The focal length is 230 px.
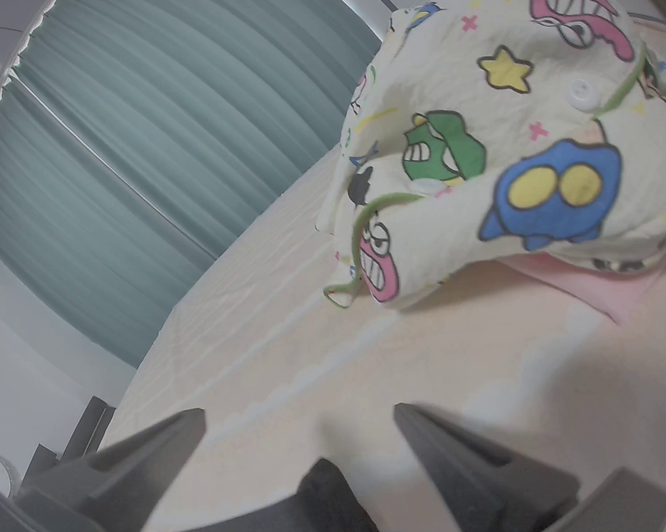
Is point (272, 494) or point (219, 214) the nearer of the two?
point (272, 494)

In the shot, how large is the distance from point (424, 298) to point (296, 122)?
139.9 cm

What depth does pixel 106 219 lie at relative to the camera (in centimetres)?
112.5

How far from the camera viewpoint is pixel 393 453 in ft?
0.27

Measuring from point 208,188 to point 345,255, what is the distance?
1412 millimetres

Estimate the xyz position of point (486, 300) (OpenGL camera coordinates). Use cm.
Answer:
(8.0, -1.6, -11.1)

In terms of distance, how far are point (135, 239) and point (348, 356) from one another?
5.743ft

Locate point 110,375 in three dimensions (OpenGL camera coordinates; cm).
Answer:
(-205.5, -98.4, -140.6)

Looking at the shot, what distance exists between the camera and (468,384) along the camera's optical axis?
3.48 inches

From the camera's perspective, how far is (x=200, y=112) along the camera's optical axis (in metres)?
1.07

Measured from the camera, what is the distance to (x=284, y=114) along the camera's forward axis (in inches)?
47.03

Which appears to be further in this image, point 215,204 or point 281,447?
point 215,204

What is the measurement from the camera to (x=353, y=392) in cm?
12.1

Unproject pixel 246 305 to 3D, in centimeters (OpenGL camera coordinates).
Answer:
(-13.1, -5.9, -33.3)

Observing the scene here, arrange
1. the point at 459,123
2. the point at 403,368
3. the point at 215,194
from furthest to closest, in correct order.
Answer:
the point at 215,194 → the point at 403,368 → the point at 459,123

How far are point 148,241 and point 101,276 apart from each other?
58.0cm

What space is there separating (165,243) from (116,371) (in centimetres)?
149.6

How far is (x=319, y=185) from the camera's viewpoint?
0.58 meters

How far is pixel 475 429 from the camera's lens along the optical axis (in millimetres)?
73

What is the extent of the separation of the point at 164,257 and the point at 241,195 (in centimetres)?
70.2

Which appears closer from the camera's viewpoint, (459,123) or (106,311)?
(459,123)

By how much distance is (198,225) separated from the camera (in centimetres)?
133.2

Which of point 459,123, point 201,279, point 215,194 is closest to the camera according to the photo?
point 459,123
